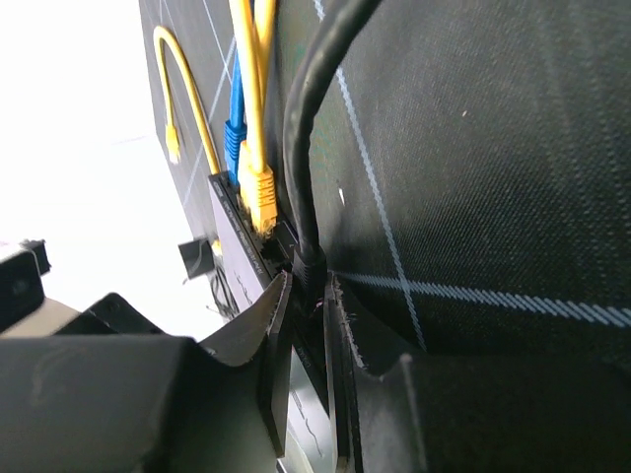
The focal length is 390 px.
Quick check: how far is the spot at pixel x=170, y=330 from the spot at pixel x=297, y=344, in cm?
87

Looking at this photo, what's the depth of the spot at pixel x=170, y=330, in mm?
913

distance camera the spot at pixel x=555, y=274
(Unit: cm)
6

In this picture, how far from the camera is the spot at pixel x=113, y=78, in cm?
60

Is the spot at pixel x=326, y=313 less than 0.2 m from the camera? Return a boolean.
true

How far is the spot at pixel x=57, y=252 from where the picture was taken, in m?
0.84

